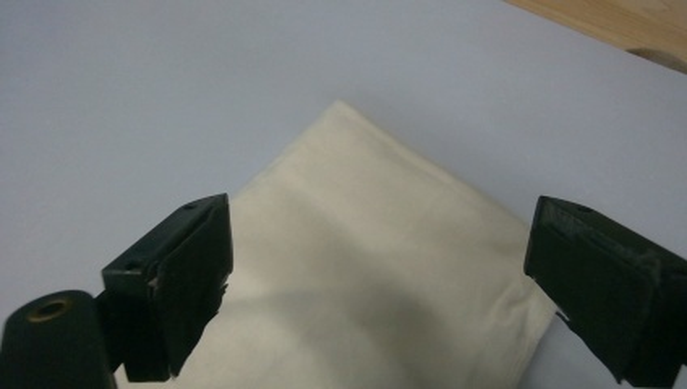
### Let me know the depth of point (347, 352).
0.150 metres

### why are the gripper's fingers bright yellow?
they aren't yellow, the gripper's fingers are dark, close to black.

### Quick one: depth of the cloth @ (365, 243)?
0.171 metres

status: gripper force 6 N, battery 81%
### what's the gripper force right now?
the gripper force is 6 N.

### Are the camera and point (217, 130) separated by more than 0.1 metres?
Yes

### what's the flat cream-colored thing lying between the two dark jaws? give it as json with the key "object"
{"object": "cloth"}

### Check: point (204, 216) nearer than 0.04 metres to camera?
No

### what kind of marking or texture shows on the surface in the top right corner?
light wood grain

